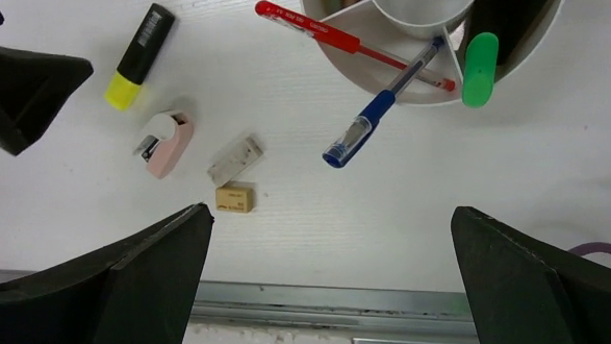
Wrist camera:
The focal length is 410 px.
To place a caption next to the black yellow-ended highlighter seen at (138,58) inside the gap between the black yellow-ended highlighter seen at (138,58) and the gripper, should it sit to the right or left of the black yellow-ended highlighter seen at (138,58)?
(1) right
(2) left
1
Sweeping the green highlighter seen at (485,15) away from the black yellow-ended highlighter seen at (138,58) means moving it which way in the image, right or left?
(1) right
(2) left
1
If the image were rotated a full 360 degrees, which side would the green highlighter seen at (485,15) be on, left or right?
(1) right
(2) left
1
